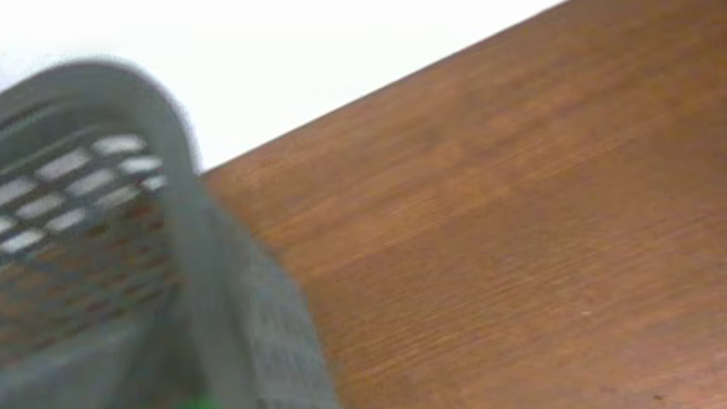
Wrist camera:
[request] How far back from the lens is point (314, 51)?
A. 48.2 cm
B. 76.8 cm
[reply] A
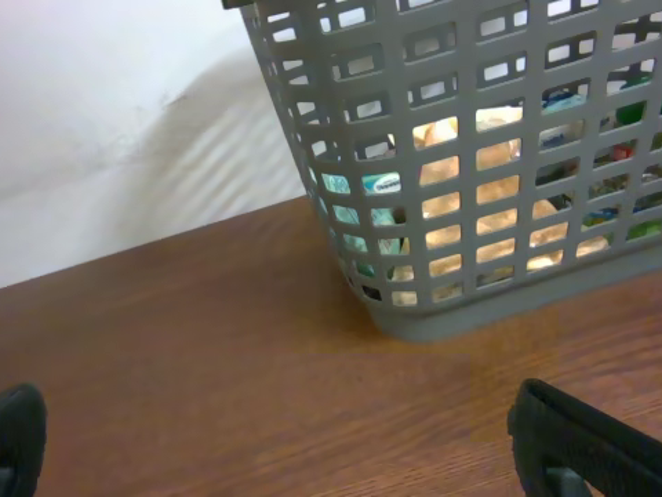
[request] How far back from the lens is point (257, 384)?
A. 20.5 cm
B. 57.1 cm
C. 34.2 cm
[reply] C
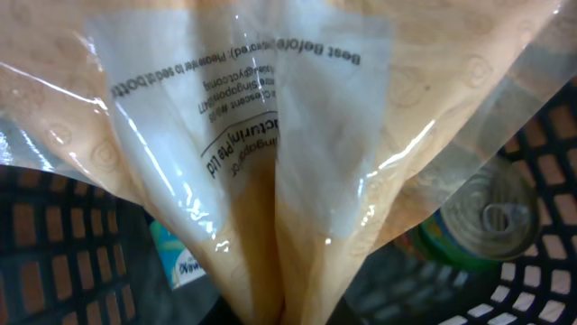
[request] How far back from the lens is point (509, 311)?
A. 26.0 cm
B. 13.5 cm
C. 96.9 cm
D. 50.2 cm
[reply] A
